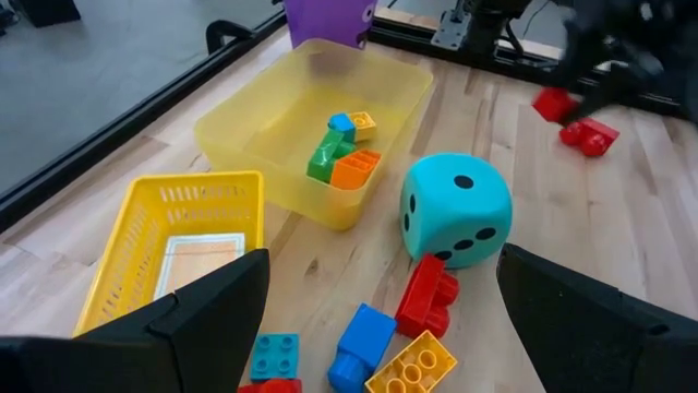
gripper close to the translucent yellow bin at (260, 134): should it move right or left to back off? -> right
Can you tell if the teal die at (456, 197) is to the left of your hand? (yes/no) -> no
To get to the teal die, what vertical direction in the photo does the translucent yellow bin at (260, 134) need to move in? -> down
Would advancing the gripper 39 cm along its pointing direction leave the fingertips short of the point level with the teal die? (yes/no) -> no
Which way, closer to the camera or farther from it, must the teal die be carried to arrive at the translucent yellow bin at (260, 134)? -> farther
